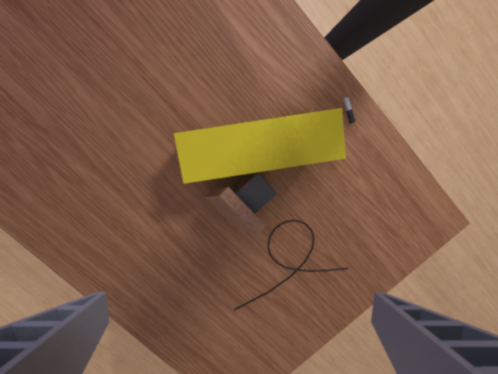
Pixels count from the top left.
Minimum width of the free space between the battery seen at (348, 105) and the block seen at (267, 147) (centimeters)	5.6
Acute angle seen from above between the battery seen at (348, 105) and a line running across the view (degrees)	69
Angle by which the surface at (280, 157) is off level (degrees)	0
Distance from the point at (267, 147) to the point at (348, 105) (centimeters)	20.9
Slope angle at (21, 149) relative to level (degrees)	0
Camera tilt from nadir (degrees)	11
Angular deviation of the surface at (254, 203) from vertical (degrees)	90
